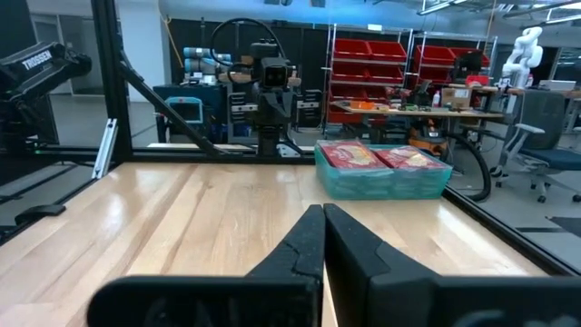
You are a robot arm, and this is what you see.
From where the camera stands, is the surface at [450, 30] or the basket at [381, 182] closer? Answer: The basket at [381, 182] is closest.
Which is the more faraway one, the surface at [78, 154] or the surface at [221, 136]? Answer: The surface at [221, 136] is more distant.
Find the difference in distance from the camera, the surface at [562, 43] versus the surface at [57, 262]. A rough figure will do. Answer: The gap is 14 ft.
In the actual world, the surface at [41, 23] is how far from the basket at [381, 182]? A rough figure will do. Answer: About 16 ft.
